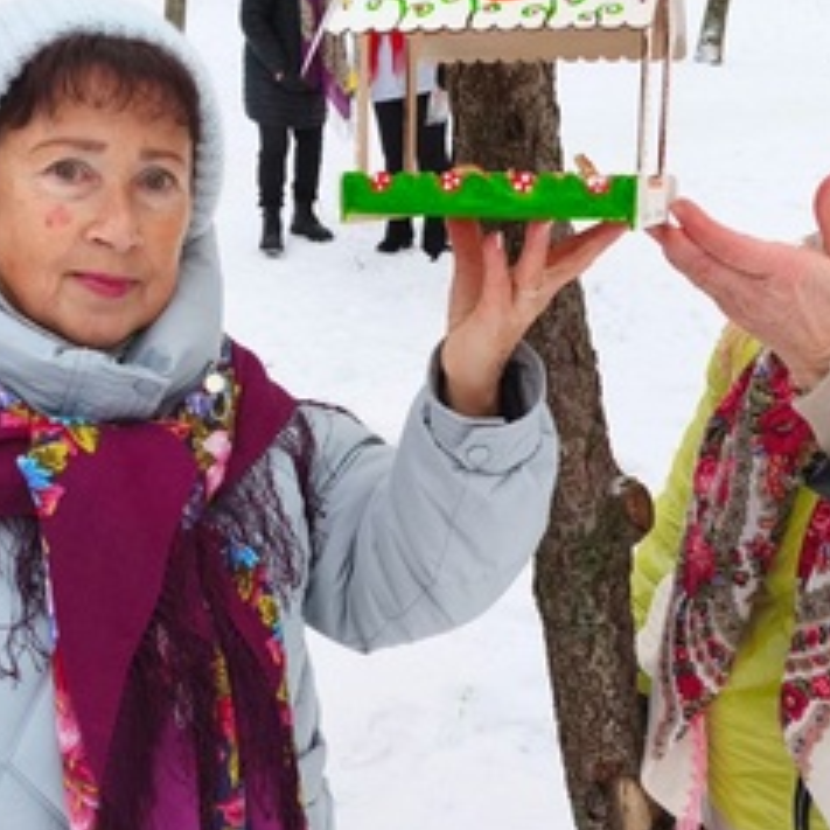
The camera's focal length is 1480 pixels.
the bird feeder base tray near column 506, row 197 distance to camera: 121.4 cm.
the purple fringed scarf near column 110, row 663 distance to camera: 113.9 cm.
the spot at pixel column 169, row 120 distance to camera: 122.4 cm.
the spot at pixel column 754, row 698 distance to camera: 143.4 cm.
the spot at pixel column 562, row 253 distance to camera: 122.9 cm.
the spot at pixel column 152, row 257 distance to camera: 122.2 cm.
